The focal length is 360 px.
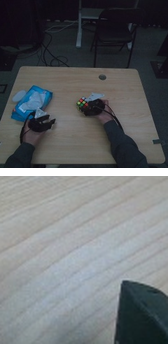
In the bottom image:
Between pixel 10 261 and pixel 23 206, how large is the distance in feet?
0.094

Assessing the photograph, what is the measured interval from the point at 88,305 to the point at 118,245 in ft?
0.102

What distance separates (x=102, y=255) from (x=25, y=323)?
42 mm

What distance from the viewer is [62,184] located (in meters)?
0.158

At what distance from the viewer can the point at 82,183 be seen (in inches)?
6.34

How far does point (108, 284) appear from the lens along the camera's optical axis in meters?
0.132

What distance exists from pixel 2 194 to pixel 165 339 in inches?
3.85

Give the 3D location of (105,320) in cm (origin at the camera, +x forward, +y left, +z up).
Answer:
(12.3, -0.7, -2.1)

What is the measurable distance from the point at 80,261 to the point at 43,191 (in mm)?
38

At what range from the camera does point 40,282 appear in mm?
125

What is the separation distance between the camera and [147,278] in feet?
0.451

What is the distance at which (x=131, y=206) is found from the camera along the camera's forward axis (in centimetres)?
15.9

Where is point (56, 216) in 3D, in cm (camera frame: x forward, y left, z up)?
(14.6, 1.2, 1.8)

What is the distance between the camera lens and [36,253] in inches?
5.23

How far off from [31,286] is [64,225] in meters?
0.032

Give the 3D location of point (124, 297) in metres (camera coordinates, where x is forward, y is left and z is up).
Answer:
(0.095, -0.010, -0.010)

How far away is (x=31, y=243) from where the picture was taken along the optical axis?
135 millimetres

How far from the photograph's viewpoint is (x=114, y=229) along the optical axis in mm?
149
